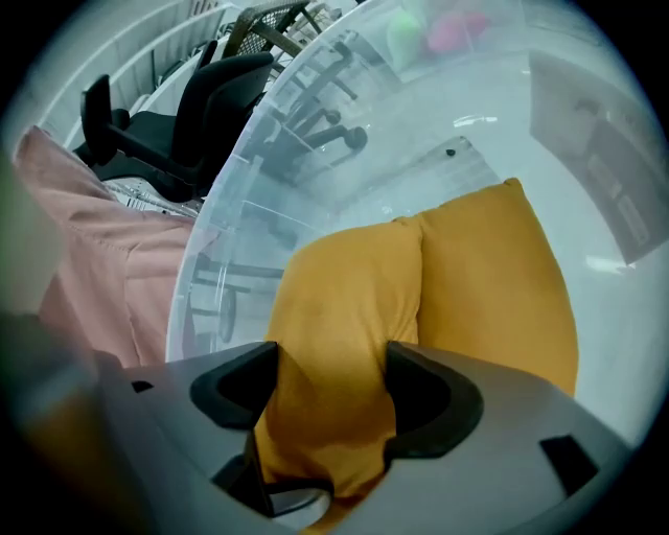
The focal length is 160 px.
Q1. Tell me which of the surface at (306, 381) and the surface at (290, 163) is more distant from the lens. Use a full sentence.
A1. Between the surface at (306, 381) and the surface at (290, 163), the more distant from the lens is the surface at (290, 163).

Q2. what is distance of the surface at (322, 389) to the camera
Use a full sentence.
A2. The range from the camera to the surface at (322, 389) is 0.072m.

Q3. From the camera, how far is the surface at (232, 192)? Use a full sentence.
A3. From the viewpoint of this photo, the surface at (232, 192) is 0.233m away.

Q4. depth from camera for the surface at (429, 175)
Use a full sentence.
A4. In camera coordinates, the surface at (429, 175) has a depth of 0.260m.

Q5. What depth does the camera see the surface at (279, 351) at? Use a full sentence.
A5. The surface at (279, 351) is at a depth of 0.085m.

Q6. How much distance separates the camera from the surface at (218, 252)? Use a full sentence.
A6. The surface at (218, 252) is at a depth of 0.203m.

